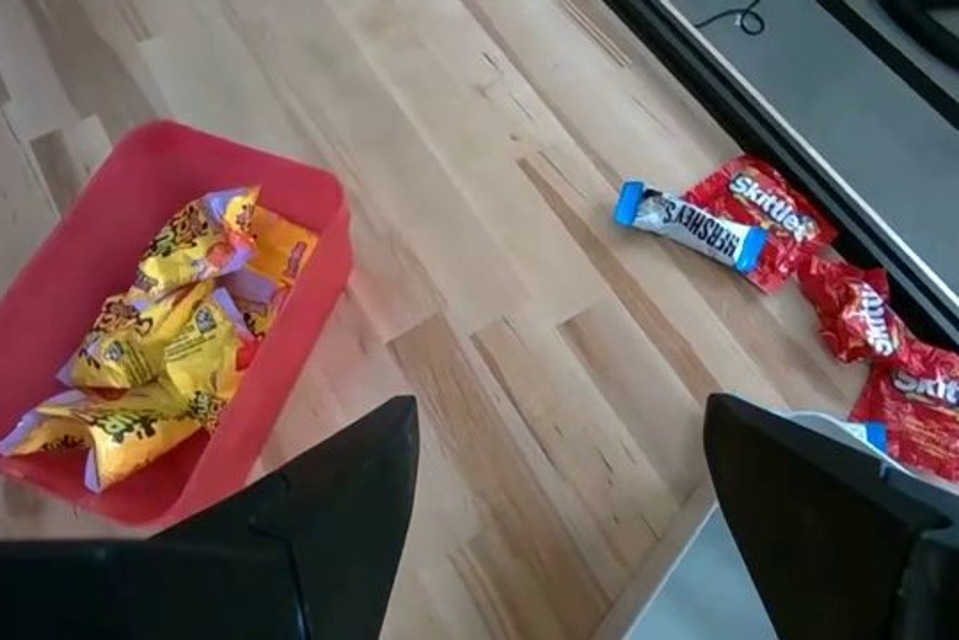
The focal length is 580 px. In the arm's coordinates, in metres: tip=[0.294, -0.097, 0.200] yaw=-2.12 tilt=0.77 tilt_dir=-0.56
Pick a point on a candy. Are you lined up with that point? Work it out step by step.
Candy: pixel (656, 212)
Going straight down, the gripper lands at: (529, 516)
Gap right in the picture ~ 0.077 m
Gap up in the picture ~ 0.175 m
Picture right, in the arm's axes = (cos(yaw), sin(yaw)) = (cos(-2.12), sin(-2.12)) = (-0.522, -0.853)
Picture up, in the arm's axes = (-sin(yaw), cos(yaw)) = (0.853, -0.522)
Move = gap right * picture right + gap up * picture up = 0.077 * (-0.522, -0.853) + 0.175 * (0.853, -0.522) = (0.109, -0.157) m
New position = tip + move = (0.294, -0.097) + (0.109, -0.157) = (0.403, -0.254) m
Distance to move = sqrt(0.109**2 + (-0.157)**2) = 0.191 m
Lined up (within 0.02 m)? 0.191 >= 0.02, so no
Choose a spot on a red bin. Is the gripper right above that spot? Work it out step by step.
Red bin: pixel (171, 162)
Going straight down, the gripper lands at: (529, 516)
Gap right in the picture ~ -0.204 m
Gap up in the picture ~ 0.184 m
Picture right, in the arm's axes = (cos(yaw), sin(yaw)) = (cos(-2.12), sin(-2.12)) = (-0.522, -0.853)
Picture up, in the arm's axes = (-sin(yaw), cos(yaw)) = (0.853, -0.522)
Move = gap right * picture right + gap up * picture up = -0.204 * (-0.522, -0.853) + 0.184 * (0.853, -0.522) = (0.263, 0.078) m
New position = tip + move = (0.294, -0.097) + (0.263, 0.078) = (0.557, -0.019) m
Distance to move = sqrt(0.263**2 + 0.078**2) = 0.274 m
Lined up (within 0.02 m)? 0.274 >= 0.02, so no
